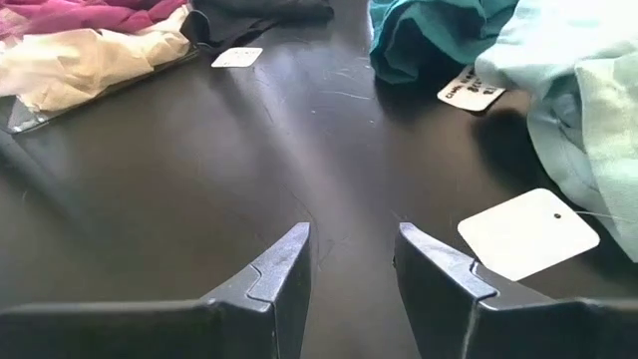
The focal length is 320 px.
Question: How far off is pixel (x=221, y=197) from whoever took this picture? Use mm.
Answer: Its depth is about 210 mm.

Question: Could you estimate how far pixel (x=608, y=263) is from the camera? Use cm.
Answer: The camera is 13.3 cm from pixel (x=608, y=263).

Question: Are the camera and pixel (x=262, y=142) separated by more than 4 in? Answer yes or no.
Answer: Yes.

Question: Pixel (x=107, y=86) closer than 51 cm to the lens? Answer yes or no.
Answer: Yes.

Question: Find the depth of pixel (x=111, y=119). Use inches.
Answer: I'd say 12.6 in.

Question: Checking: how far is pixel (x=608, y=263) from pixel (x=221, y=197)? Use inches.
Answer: About 7.9 in apart.

